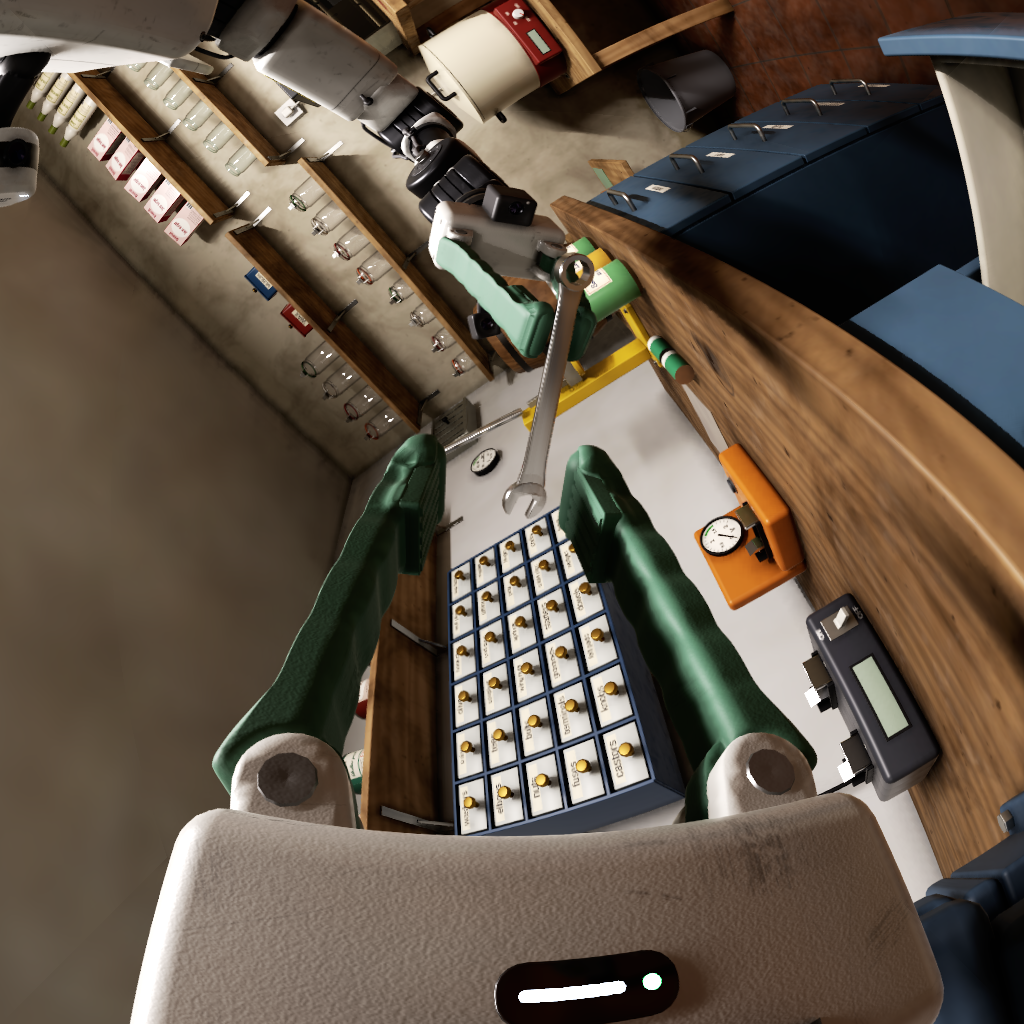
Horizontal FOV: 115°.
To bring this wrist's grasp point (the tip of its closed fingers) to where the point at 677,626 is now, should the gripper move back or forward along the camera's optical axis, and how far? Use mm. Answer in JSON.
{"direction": "back", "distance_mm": 69}

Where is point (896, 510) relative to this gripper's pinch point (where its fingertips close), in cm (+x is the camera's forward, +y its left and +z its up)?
(6.5, -22.9, -0.9)

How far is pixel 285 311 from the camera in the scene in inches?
67.92

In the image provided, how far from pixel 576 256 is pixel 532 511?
166mm

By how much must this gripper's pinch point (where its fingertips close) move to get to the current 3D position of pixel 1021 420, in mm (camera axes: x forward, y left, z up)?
(15, -304, 45)

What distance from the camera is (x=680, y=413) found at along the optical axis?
50.99 inches

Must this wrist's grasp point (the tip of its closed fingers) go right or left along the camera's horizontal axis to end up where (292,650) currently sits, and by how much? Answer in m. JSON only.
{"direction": "left", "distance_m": 0.038}

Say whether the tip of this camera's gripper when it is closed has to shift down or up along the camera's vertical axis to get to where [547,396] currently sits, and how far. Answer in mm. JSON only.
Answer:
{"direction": "up", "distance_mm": 59}

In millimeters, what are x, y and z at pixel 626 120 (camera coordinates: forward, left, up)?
(1511, -435, 1489)

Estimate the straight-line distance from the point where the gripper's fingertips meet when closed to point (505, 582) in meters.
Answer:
0.897

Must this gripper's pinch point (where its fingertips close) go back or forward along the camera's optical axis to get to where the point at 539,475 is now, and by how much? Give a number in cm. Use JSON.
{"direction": "forward", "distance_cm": 15.0}

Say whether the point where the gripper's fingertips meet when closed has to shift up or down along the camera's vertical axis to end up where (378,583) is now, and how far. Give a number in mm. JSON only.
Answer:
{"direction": "down", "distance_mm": 27}

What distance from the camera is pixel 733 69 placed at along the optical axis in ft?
3.725

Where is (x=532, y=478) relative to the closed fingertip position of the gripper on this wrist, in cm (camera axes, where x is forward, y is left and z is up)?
(14.9, -1.6, 1.2)

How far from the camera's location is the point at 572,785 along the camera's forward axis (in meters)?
0.679

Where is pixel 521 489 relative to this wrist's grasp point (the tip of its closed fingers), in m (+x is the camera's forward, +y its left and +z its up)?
(0.151, -0.009, 0.005)

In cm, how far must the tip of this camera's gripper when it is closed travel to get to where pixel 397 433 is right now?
222.4

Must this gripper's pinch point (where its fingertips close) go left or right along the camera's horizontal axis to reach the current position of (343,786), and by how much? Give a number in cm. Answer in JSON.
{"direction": "left", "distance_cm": 2.1}
